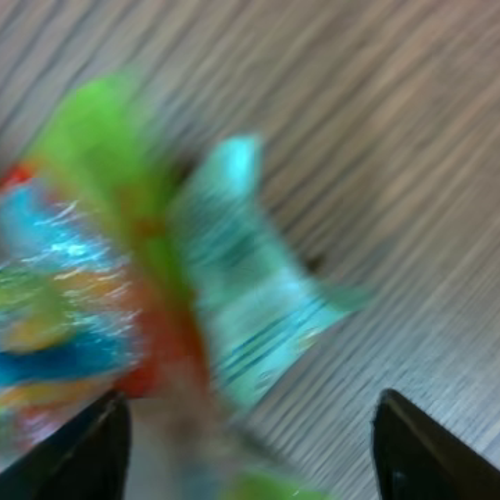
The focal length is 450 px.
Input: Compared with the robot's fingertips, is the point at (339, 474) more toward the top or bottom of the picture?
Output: bottom
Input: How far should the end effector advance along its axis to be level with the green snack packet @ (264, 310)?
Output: 8 centimeters
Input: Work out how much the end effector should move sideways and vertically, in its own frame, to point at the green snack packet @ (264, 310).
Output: right: 1 centimeter, then down: 2 centimeters
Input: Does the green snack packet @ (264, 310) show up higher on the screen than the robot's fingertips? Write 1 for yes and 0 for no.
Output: 1
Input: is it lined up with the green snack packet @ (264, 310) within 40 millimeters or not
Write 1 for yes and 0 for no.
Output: 1
